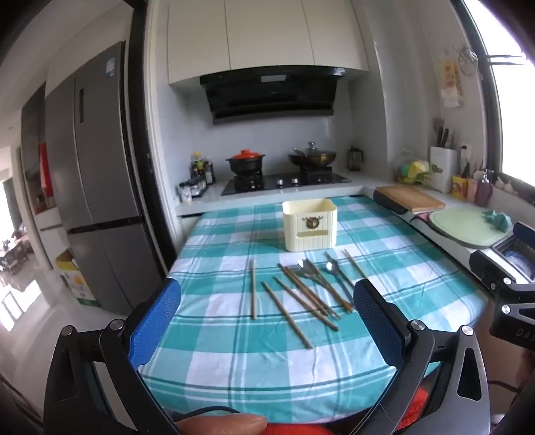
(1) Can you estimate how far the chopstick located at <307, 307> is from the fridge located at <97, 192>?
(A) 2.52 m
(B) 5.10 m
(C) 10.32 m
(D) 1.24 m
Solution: D
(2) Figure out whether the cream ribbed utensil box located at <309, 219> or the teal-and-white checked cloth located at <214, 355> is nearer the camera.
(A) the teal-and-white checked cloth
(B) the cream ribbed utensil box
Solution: A
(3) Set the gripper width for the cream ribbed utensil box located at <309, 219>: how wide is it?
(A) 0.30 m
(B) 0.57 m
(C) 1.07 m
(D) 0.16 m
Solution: D
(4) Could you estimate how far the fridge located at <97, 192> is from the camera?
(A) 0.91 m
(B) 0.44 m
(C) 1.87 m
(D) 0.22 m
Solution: A
